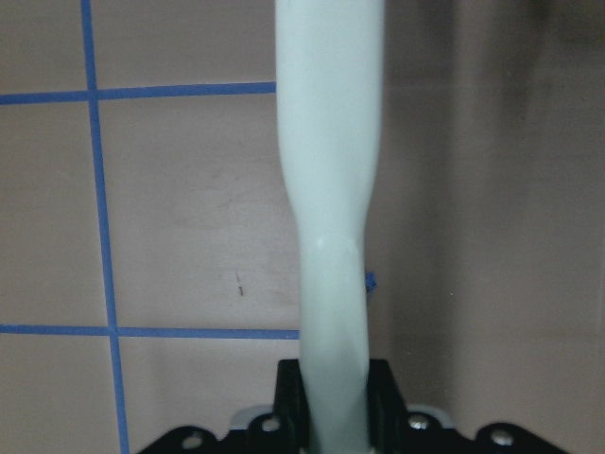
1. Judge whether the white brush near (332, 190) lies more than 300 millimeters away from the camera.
No
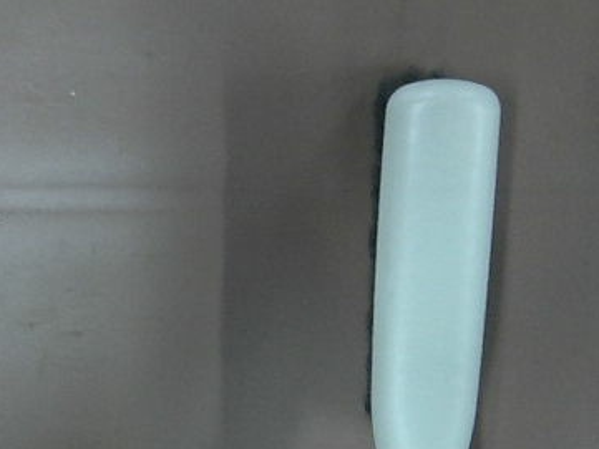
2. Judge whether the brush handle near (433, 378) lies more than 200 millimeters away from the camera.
Yes
